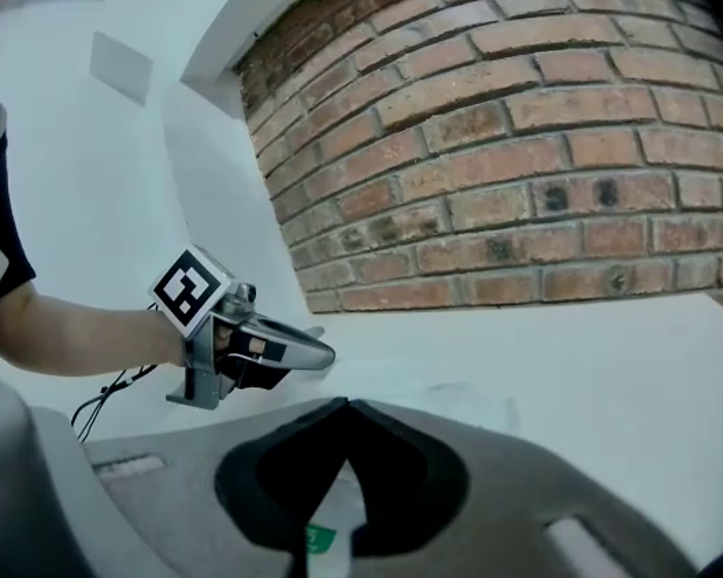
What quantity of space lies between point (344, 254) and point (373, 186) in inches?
5.44

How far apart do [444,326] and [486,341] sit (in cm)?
7.2

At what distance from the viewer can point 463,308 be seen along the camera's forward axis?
12.98 inches

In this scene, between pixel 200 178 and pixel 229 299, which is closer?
pixel 229 299

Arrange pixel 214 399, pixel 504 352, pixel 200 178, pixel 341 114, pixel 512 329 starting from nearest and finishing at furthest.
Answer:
pixel 214 399 → pixel 504 352 → pixel 512 329 → pixel 341 114 → pixel 200 178

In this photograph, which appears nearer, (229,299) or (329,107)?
(229,299)

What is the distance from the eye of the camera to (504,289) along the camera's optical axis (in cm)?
28.8

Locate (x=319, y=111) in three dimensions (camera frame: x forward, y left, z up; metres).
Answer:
(0.318, 0.071, 0.332)

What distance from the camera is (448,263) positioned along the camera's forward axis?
0.32 metres

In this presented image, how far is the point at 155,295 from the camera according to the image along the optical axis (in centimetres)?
13.8

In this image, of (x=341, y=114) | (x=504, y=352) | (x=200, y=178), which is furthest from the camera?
(x=200, y=178)

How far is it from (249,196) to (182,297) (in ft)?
1.20

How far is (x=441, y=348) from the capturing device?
263 mm

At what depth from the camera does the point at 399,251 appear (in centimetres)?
35.2

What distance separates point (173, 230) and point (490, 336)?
0.56 m

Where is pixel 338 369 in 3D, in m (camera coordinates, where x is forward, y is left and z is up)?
(0.282, 0.031, -0.115)

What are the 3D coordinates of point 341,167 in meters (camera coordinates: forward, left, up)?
(0.344, 0.033, 0.217)

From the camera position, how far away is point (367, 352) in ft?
0.99

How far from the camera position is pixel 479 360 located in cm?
22.1

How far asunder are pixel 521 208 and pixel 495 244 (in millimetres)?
61

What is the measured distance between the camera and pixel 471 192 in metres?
0.27

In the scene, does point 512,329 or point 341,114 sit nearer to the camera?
point 512,329

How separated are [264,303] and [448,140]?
0.46 m
